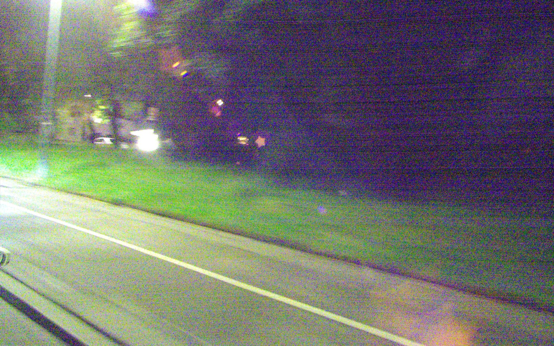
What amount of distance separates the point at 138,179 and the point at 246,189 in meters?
4.01

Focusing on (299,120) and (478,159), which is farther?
(478,159)

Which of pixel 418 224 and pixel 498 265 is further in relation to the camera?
pixel 418 224

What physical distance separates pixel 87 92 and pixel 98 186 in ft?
35.0

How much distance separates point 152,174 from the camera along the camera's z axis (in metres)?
9.85

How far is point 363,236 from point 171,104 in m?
12.2

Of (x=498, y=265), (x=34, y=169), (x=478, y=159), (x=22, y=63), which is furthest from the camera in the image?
(x=22, y=63)

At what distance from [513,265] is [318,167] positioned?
9.19 metres

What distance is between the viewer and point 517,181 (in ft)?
47.0

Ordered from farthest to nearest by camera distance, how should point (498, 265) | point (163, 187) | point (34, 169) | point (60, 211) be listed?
point (34, 169) > point (163, 187) > point (60, 211) > point (498, 265)

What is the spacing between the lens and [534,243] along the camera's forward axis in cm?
477

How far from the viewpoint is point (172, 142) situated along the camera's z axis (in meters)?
14.6

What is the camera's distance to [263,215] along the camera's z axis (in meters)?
6.29

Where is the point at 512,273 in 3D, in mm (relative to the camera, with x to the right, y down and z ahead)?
(3402, 1304, 4141)

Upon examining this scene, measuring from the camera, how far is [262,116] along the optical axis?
1295 cm

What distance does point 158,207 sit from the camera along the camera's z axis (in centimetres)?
690

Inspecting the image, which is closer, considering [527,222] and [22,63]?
[527,222]

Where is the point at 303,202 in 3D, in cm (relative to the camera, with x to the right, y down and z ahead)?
(63, 52, 714)

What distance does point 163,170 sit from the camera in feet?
32.1

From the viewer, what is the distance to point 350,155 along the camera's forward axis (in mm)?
13500

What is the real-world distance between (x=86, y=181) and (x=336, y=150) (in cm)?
1029

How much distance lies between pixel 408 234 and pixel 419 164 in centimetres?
910

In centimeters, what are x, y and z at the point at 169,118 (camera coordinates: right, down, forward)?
(-530, -290, 1388)
